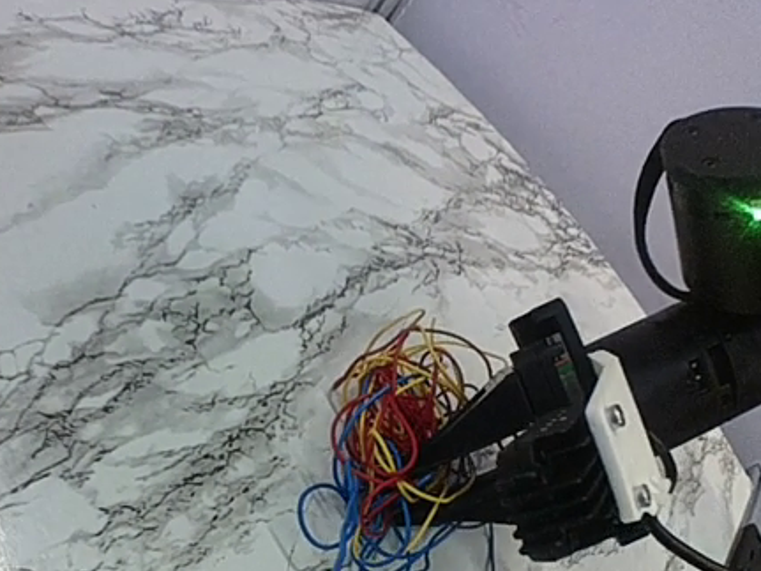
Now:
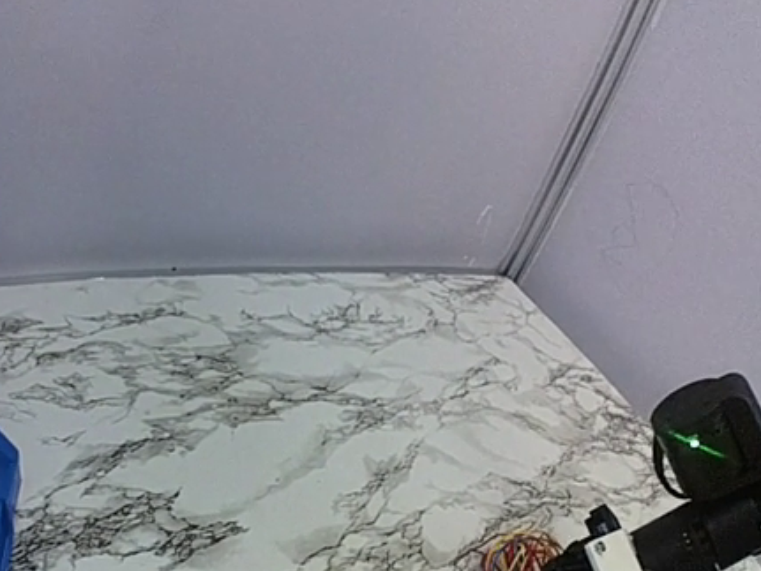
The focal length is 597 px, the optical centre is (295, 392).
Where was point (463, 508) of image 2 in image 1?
[314, 249]
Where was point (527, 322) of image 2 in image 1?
[400, 58]
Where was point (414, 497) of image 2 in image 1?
[240, 231]
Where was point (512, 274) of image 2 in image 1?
[384, 13]
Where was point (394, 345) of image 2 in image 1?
[224, 54]
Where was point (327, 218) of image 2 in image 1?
out of view
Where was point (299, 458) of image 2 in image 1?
[68, 176]
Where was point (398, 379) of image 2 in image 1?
[226, 89]
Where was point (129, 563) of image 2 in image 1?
out of view
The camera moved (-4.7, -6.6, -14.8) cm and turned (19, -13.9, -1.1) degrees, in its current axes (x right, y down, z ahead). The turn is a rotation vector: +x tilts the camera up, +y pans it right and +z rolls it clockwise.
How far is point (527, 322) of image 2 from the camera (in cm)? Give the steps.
Same point in image 1: (400, 58)
Lens distortion: too large to triangulate
Depth ~ 77.4 cm
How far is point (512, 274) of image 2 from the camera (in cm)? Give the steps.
Same point in image 1: (384, 13)
Lens distortion: too large to triangulate
Depth ~ 90.8 cm
